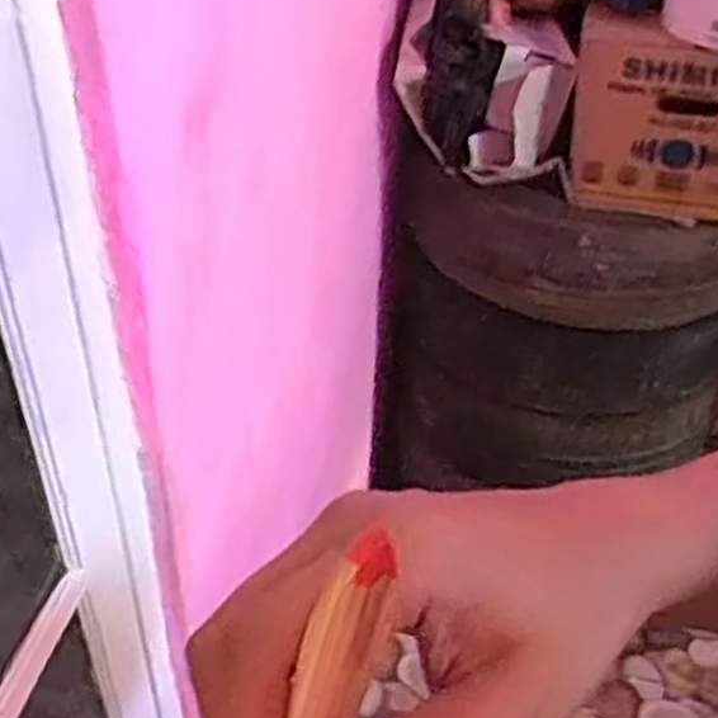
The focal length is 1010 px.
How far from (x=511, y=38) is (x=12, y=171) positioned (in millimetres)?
995

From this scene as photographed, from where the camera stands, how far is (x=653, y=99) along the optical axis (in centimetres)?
137.0

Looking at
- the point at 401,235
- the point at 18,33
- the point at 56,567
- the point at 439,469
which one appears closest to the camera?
the point at 18,33

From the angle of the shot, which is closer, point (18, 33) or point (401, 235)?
point (18, 33)

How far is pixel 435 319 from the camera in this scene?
5.235 feet

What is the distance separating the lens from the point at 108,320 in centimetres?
67.1

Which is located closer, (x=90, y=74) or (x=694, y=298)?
(x=90, y=74)

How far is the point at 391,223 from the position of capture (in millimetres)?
1518

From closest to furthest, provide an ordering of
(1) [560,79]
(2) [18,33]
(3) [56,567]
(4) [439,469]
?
1. (2) [18,33]
2. (3) [56,567]
3. (1) [560,79]
4. (4) [439,469]

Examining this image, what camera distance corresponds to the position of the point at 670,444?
5.819ft

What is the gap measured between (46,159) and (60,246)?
6.0cm

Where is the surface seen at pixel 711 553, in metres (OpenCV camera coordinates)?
(0.106, 0.059, 0.301)

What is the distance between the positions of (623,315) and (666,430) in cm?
32.6

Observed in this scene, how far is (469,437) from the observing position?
168.3 cm

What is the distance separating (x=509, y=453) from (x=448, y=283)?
13.22 inches

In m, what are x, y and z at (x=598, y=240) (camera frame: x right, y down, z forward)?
(0.341, -0.167, 1.459)

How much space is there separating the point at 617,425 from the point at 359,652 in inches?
61.32

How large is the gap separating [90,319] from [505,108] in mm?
909

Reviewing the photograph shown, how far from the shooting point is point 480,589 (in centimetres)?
24.0

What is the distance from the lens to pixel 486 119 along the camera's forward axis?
1437mm

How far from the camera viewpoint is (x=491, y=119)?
1432 mm

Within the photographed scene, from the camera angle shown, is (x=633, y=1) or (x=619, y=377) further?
(x=619, y=377)

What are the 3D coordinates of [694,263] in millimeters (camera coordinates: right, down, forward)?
(483, -136, 1472)
